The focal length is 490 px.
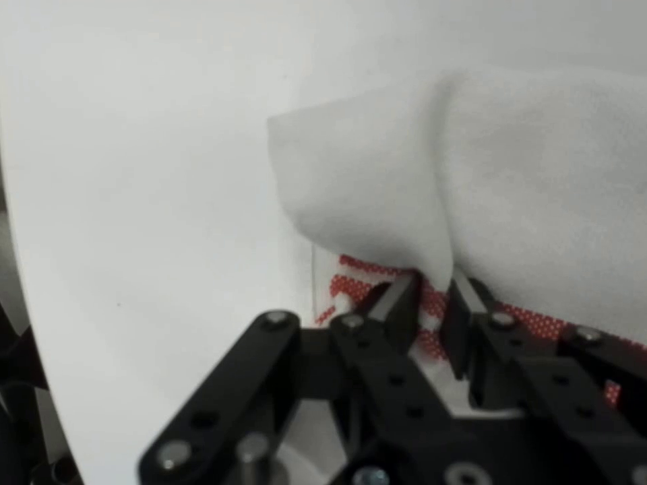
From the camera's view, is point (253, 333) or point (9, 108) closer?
point (253, 333)

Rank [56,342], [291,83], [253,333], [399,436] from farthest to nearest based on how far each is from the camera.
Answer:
[56,342], [291,83], [253,333], [399,436]

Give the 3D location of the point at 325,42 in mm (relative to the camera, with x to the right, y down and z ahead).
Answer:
(1, -69, 172)

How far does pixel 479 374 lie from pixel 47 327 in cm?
19.2

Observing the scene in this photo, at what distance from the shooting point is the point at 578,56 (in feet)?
0.50

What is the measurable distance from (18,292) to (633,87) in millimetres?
1274

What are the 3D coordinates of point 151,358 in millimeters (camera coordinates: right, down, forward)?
(-75, 51, 216)

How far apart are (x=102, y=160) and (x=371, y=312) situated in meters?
0.13

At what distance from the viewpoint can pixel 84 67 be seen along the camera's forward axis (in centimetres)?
19.7

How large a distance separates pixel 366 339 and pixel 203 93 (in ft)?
0.39

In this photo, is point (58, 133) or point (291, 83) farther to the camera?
point (58, 133)

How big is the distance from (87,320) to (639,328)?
0.700 feet

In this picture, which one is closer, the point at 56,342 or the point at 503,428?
the point at 503,428

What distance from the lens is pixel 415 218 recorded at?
0.506ft

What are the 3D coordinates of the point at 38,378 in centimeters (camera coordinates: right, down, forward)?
(-55.3, 26.4, 97.0)

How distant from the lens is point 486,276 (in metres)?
0.16

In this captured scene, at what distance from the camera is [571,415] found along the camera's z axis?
88 mm

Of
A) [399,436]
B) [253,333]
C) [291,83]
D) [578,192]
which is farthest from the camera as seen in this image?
[291,83]

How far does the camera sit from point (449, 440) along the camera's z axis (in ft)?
0.26

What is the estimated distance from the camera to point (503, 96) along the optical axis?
0.15 metres

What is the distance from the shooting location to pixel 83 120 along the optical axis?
0.662 feet

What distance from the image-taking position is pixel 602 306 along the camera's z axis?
0.15 metres

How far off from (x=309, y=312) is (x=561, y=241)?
0.09m
